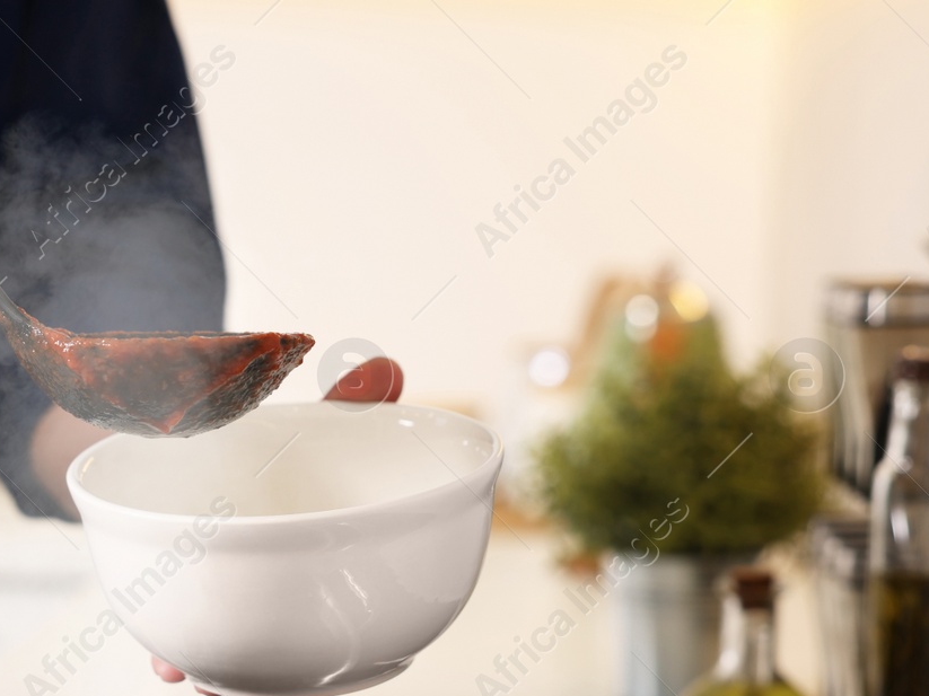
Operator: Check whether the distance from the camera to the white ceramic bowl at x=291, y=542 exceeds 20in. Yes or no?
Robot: yes
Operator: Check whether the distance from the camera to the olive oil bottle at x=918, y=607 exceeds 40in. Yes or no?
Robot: yes
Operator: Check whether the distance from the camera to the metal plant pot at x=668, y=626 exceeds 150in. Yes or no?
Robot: no
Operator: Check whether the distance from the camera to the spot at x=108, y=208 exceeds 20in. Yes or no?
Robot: yes
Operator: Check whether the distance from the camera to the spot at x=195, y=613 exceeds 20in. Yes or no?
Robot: yes
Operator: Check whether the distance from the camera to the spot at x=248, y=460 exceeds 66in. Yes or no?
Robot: no
